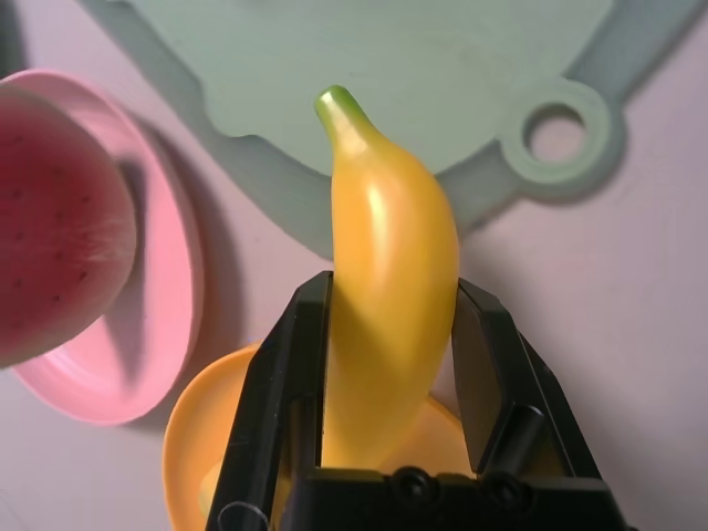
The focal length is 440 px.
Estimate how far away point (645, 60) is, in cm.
13.4
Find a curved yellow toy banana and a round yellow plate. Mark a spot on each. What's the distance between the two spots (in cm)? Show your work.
Curved yellow toy banana: at (396, 248), depth ≈ 10.9 cm
Round yellow plate: at (434, 447), depth ≈ 17.8 cm
Offset in the image plane ≈ 8.1 cm
Depth offset = 17.8 - 10.9 = 6.9 cm
Total distance = √(offset in the image plane² + depth offset²) = √(8.1² + 6.9²) = 10.6 cm
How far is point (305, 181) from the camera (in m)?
0.196
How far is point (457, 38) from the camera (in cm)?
15.7
